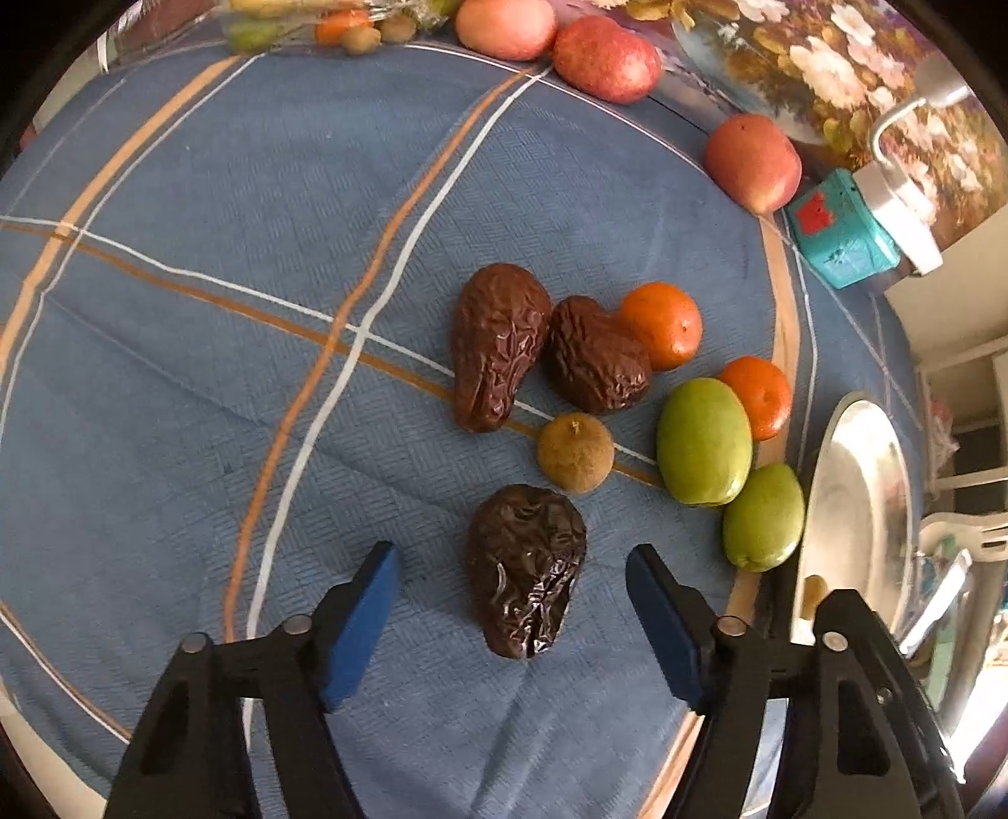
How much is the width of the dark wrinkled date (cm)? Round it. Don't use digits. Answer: three centimetres
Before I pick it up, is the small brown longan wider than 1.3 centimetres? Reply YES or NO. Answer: YES
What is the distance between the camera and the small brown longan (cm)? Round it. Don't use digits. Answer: twelve centimetres
